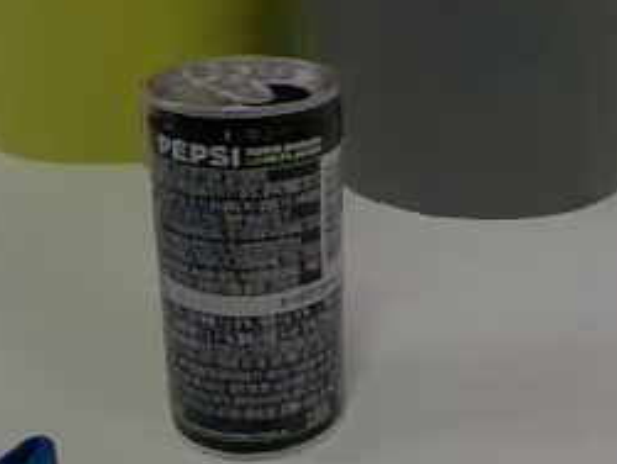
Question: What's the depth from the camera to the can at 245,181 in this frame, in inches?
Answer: I'd say 9.6 inches.

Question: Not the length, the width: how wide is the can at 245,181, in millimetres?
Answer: Probably around 48 millimetres.

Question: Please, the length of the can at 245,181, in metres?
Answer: About 0.111 metres, I think.

